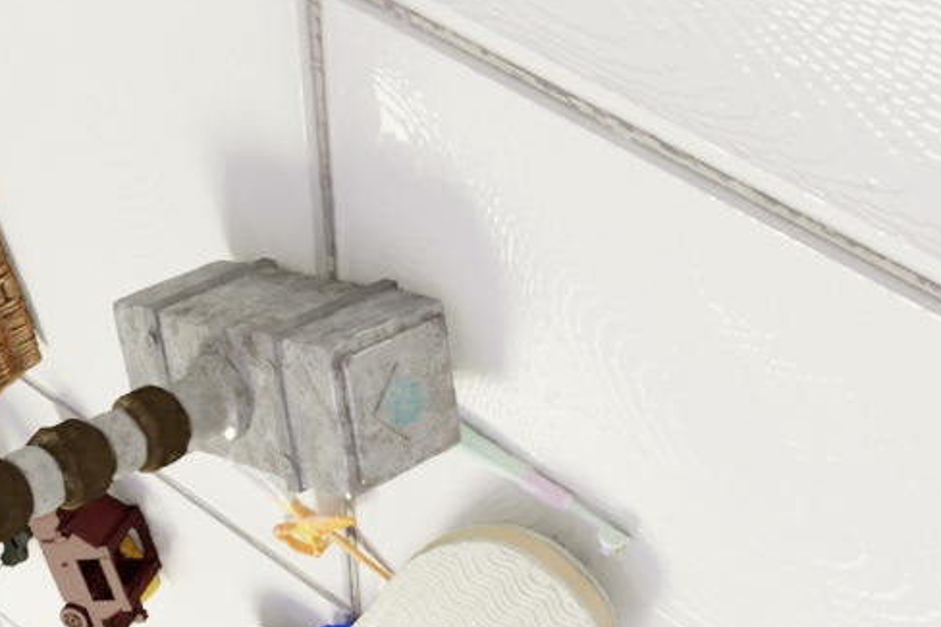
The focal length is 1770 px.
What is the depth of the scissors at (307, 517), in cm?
104.9
